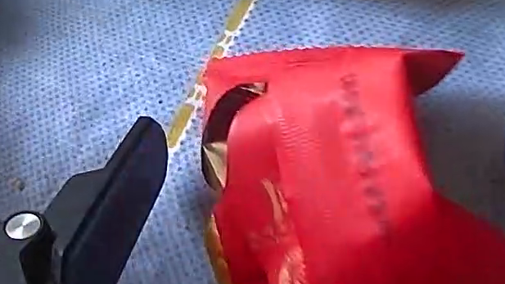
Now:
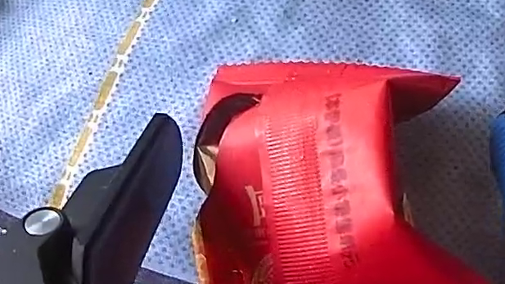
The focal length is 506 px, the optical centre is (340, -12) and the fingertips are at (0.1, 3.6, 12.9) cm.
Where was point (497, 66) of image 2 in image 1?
out of view
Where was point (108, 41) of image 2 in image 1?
[183, 65]
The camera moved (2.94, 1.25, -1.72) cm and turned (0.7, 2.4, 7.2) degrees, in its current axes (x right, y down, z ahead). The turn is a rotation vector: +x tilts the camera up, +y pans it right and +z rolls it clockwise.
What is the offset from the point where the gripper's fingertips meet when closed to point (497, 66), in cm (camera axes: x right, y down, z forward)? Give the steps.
Same point in image 1: out of view, so can't triangulate
Estimated depth ≈ 14.5 cm
Right of the camera ≈ 4.7 cm
Down from the camera ≈ 2.4 cm
Offset = (right, down, depth) − fingertips = (4.7, 2.4, 14.5) − (0.1, 3.6, 12.9) = (4.6, -1.2, 1.6) cm
Would closing now pinch that exact spot? no
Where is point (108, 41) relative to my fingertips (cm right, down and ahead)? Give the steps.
Same point in image 1: (183, 65)
Lens distortion: too large to triangulate
Estimated depth ≈ 15.8 cm
Right of the camera ≈ -7.9 cm
Down from the camera ≈ 1.8 cm
Offset = (right, down, depth) − fingertips = (-7.9, 1.8, 15.8) − (0.1, 3.6, 12.9) = (-8.0, -1.8, 2.9) cm
Would closing now pinch that exact spot? no
